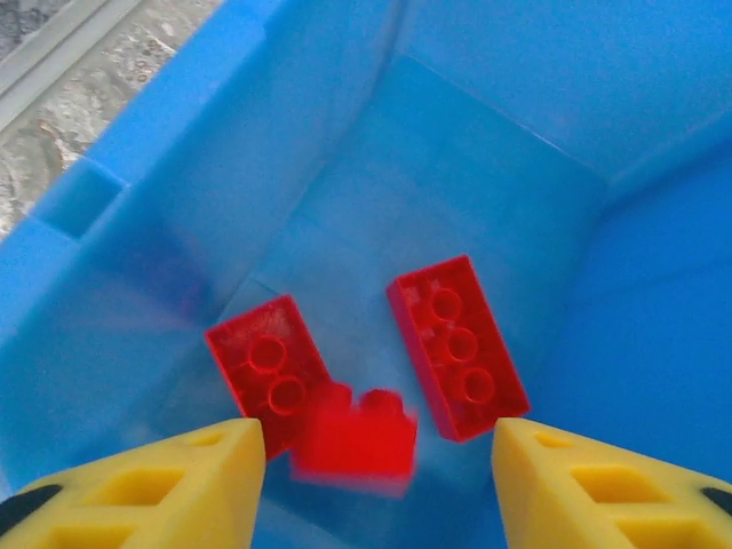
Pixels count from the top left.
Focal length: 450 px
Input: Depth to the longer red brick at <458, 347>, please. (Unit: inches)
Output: 6.7 inches
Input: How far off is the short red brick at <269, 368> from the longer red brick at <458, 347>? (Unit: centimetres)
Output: 7.0 centimetres
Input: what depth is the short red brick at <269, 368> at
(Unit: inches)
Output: 6.0 inches
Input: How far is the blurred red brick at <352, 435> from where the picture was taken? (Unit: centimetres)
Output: 13.6 centimetres
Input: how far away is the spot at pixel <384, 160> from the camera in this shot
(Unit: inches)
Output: 8.1 inches
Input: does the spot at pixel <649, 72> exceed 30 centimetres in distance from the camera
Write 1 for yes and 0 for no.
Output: 0
